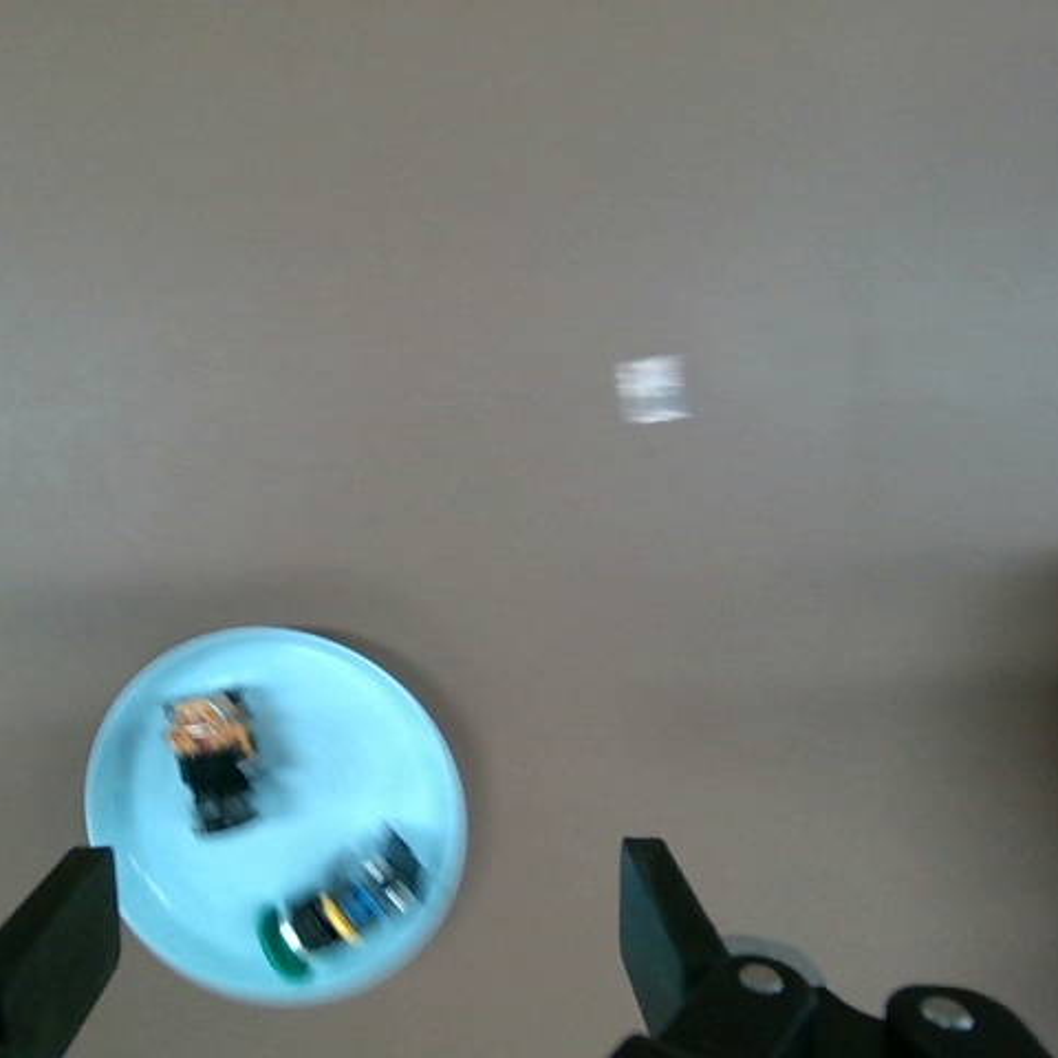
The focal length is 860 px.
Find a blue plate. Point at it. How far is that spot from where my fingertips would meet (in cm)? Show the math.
Where the fingertips would meet: at (374, 861), depth: about 16.4 cm
Blue plate: at (355, 759), depth: about 43.1 cm
Forward = object depth - fingertip depth = 43.1 - 16.4 = 26.7 cm
Right of the fingertips: about -2.6 cm
Down from the fingertips: about 4.9 cm
Total distance = sqrt(forward^2 + right^2 + down^2) = sqrt(26.7^2 + (-2.6)^2 + 4.9^2) = 27.3 cm
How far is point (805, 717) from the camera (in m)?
0.417
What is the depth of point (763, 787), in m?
0.422
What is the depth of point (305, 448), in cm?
42.6
